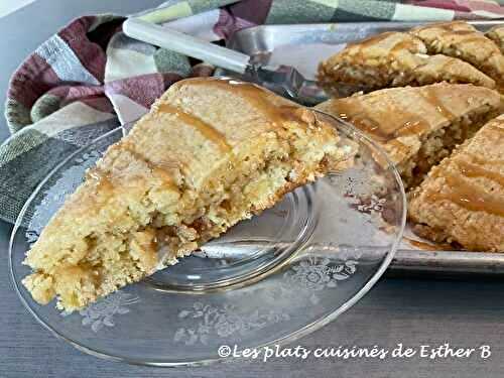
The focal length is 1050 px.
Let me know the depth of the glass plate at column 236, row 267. 422 millimetres
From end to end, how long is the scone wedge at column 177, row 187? 136 millimetres
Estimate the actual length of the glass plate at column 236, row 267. 148 millimetres
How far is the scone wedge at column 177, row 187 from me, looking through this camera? 420 millimetres
